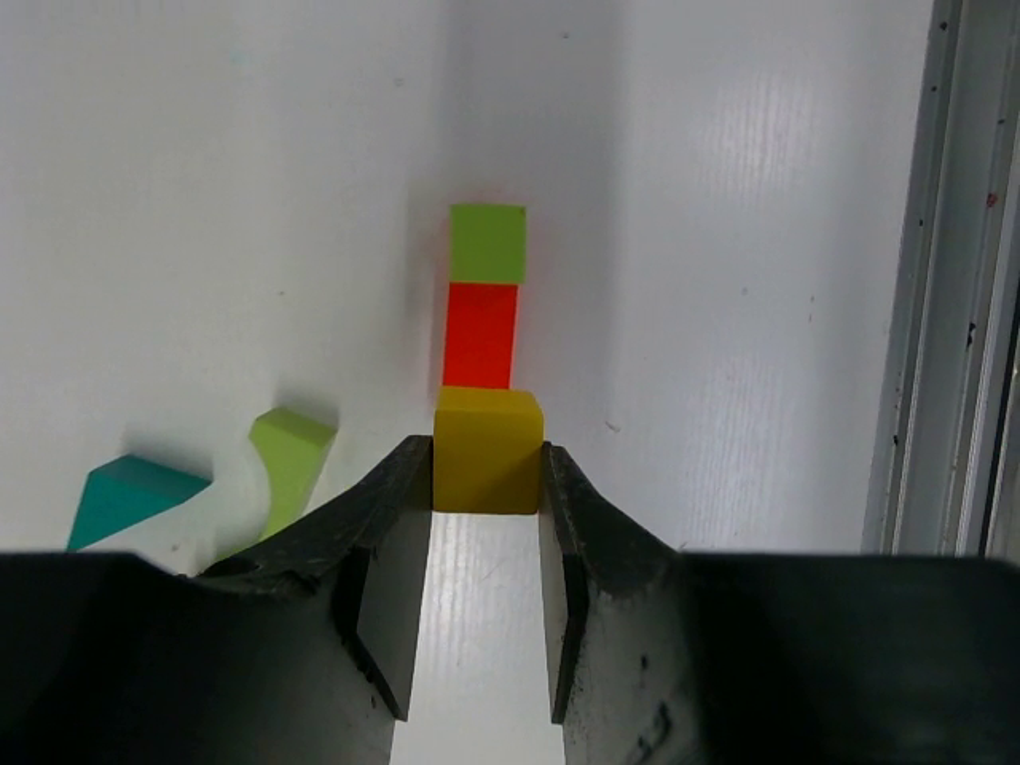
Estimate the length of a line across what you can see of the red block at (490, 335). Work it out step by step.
Physical size: about 2.4 cm
Endpoints: (447, 333), (514, 337)
Apparent size = sqrt((514 - 447)^2 + (337 - 333)^2) = 67 px
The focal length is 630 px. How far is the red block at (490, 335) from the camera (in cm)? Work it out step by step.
Depth = focal length * physical size / apparent size = 630 * 2.4 / 67 = 22.6 cm
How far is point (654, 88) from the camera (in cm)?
22.9
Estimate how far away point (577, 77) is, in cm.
22.7
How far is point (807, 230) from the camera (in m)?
0.239
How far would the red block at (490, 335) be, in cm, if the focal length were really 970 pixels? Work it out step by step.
Depth = focal length * physical size / apparent size = 970 * 2.4 / 67 = 34.7 cm
